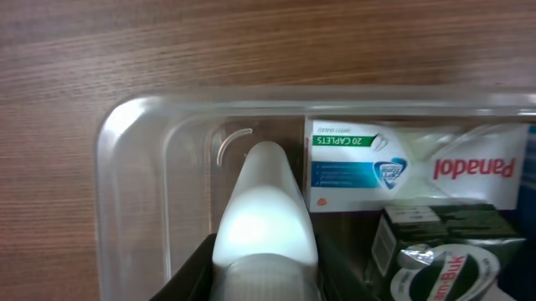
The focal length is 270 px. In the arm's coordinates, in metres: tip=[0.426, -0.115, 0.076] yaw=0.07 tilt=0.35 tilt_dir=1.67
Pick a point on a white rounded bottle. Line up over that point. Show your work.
White rounded bottle: pixel (267, 212)
Where the gripper would land: (265, 247)
Error right in the image ≈ 0.000 m
Error up in the image ≈ 0.017 m
Image right, in the arm's axes = (cos(yaw), sin(yaw)) = (cos(0.07), sin(0.07)) = (0.998, 0.070)
Image up, in the arm's axes = (-sin(yaw), cos(yaw)) = (-0.070, 0.998)
Move = error right × image right + error up × image up = 0.000 × (0.998, 0.070) + 0.017 × (-0.070, 0.998) = (-0.001, 0.017) m
Goal = tip + move = (0.426, -0.115) + (-0.001, 0.017) = (0.425, -0.098) m
Distance to move = √((-0.001)² + 0.017²) = 0.017 m
Lined up before moving (within 0.02 m)? 0.017 < 0.02, so yes
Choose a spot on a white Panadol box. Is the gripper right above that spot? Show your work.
White Panadol box: pixel (402, 159)
Where the gripper would land: (265, 247)
Error right in the image ≈ 0.072 m
Error up in the image ≈ 0.025 m
Image right, in the arm's axes = (cos(yaw), sin(yaw)) = (cos(0.07), sin(0.07)) = (0.998, 0.070)
Image up, in the arm's axes = (-sin(yaw), cos(yaw)) = (-0.070, 0.998)
Move = error right × image right + error up × image up = 0.072 × (0.998, 0.070) + 0.025 × (-0.070, 0.998) = (0.070, 0.030) m
Goal = tip + move = (0.426, -0.115) + (0.070, 0.030) = (0.496, -0.085) m
Distance to move = √(0.070² + 0.030²) = 0.076 m
Lined up (within 0.02 m)? 0.076 ≥ 0.02, so no
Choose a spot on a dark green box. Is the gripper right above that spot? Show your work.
Dark green box: pixel (435, 230)
Where the gripper would land: (265, 247)
Error right in the image ≈ 0.086 m
Error up in the image ≈ -0.010 m, after correcting for the viewing angle (in raw pixels, the point is above the landing spot)
Image right, in the arm's axes = (cos(yaw), sin(yaw)) = (cos(0.07), sin(0.07)) = (0.998, 0.070)
Image up, in the arm's axes = (-sin(yaw), cos(yaw)) = (-0.070, 0.998)
Move = error right × image right + error up × image up = 0.086 × (0.998, 0.070) + (-0.010) × (-0.070, 0.998) = (0.087, -0.004) m
Goal = tip + move = (0.426, -0.115) + (0.087, -0.004) = (0.513, -0.119) m
Distance to move = √(0.087² + (-0.004)²) = 0.087 m
Lined up (within 0.02 m)? 0.087 ≥ 0.02, so no
